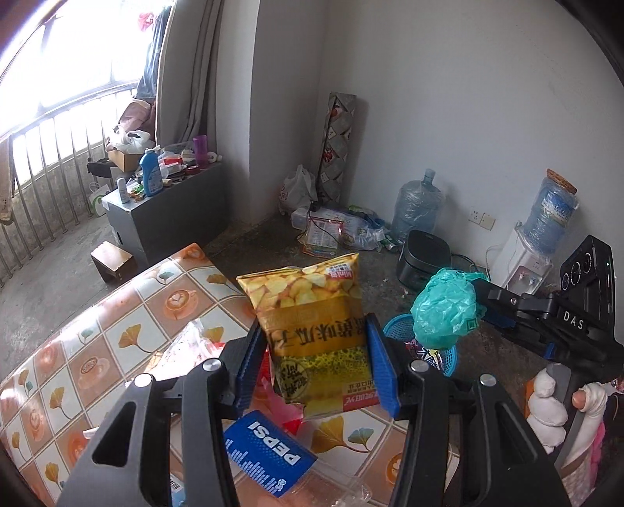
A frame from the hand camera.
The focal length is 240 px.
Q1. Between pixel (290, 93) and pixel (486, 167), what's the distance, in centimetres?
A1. 114.7 centimetres

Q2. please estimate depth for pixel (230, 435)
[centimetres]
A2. 15.9 centimetres

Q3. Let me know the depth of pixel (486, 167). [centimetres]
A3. 98.8 centimetres

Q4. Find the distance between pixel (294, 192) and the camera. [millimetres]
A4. 1334 millimetres

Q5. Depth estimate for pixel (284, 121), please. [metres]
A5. 1.140 metres

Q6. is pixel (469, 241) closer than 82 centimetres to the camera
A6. no

